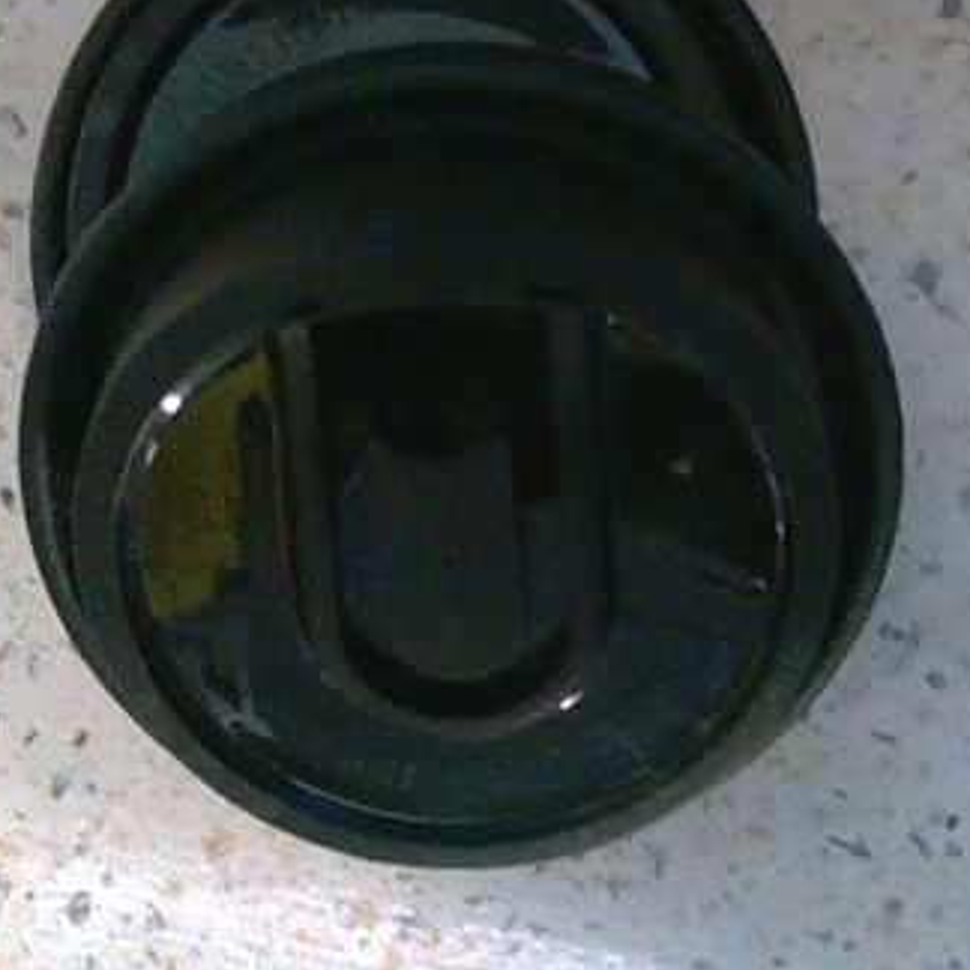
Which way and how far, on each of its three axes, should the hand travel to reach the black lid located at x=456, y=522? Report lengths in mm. 0 mm to the left, 21 mm up and 24 mm forward.
